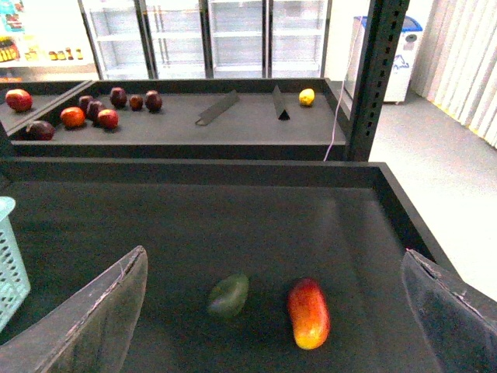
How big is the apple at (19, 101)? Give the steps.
Actual size: about 10.5 cm
Edge pixels: (19, 88), (19, 112)
Size in pixels = 112 - 88 = 24 px
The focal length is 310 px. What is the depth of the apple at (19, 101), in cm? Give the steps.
Distance from the camera = focal length * actual size / size in pixels = 310 * 10.5 / 24 = 135.6 cm
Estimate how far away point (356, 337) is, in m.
0.495
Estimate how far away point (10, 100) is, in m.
1.379
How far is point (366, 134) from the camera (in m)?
0.807
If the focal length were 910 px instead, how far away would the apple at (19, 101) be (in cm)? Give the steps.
Distance from the camera = focal length * actual size / size in pixels = 910 * 10.5 / 24 = 398.1 cm
